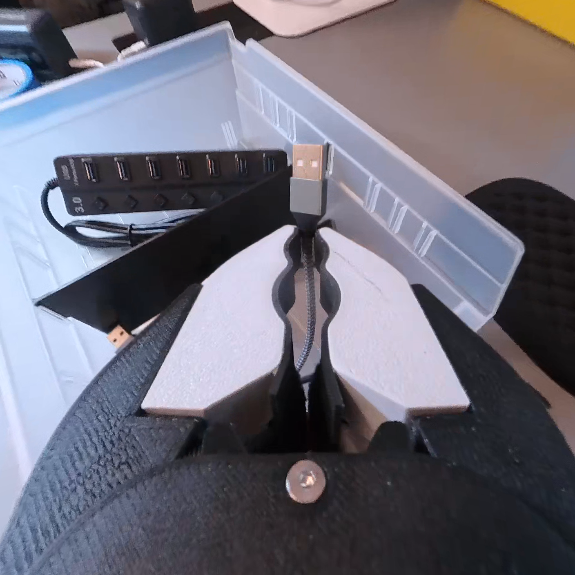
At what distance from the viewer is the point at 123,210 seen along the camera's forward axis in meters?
0.23

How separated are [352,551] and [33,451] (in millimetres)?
154

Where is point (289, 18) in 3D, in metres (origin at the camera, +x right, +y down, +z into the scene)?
(0.003, -0.388, 0.434)

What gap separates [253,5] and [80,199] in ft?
1.43

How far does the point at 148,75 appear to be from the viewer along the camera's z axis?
9.57 inches

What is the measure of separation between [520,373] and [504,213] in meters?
0.12

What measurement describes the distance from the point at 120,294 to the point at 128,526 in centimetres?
17.8

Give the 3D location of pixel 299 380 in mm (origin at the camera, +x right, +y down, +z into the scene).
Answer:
(9, 59, 222)

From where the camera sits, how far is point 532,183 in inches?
10.23

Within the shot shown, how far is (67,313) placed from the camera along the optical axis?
197mm

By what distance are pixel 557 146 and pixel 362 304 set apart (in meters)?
0.36

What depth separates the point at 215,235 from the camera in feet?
0.69

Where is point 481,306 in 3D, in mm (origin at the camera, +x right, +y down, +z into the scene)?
(116, 10, 190)

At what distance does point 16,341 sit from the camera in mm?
169

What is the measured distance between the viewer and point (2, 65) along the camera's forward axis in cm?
38.0

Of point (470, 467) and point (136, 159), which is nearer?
point (470, 467)

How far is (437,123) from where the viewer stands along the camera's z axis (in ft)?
1.07

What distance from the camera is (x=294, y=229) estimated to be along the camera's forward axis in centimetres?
12.0

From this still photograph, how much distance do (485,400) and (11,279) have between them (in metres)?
0.23

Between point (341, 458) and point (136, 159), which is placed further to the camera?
point (136, 159)
